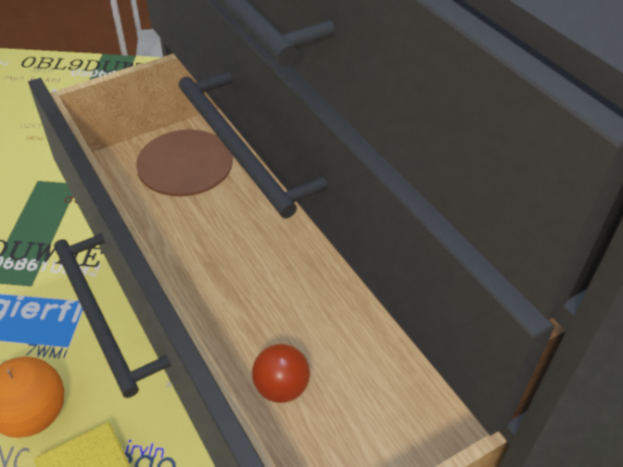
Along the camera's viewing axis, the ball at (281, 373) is 460 mm out.
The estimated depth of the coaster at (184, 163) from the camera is 646 mm.
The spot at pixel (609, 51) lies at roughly 231 mm from the camera.
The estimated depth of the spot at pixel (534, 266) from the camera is 279 mm.
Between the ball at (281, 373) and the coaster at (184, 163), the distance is 262 mm.
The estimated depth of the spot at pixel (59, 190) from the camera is 793 mm.
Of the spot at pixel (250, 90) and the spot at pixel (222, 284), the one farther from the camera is the spot at pixel (222, 284).
